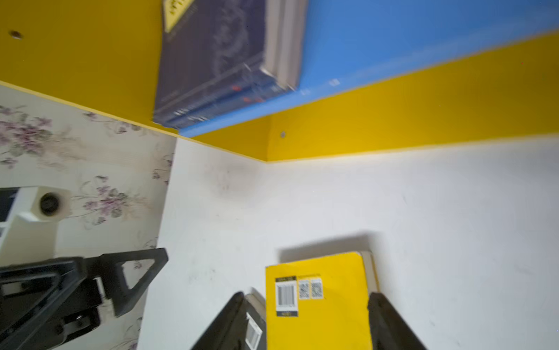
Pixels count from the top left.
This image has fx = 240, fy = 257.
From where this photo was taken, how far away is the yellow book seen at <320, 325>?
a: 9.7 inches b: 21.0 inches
a
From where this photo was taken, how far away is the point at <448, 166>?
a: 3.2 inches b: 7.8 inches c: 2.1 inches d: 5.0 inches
b
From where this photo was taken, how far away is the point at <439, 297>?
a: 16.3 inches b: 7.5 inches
b
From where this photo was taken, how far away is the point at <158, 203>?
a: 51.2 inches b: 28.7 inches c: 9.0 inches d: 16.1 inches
b
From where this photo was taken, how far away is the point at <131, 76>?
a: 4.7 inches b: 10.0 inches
b
